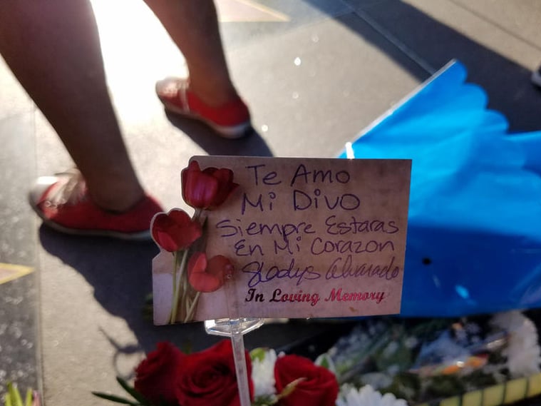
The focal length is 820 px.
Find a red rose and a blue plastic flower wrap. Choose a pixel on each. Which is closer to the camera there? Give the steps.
Red rose: at (212, 384), depth ≈ 55.5 cm
Blue plastic flower wrap: at (469, 205), depth ≈ 76.1 cm
Compare the depths: 55.5 < 76.1
Closer: red rose
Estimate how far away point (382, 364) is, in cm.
69.6
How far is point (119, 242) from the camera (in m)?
0.89
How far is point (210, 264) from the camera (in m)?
0.49
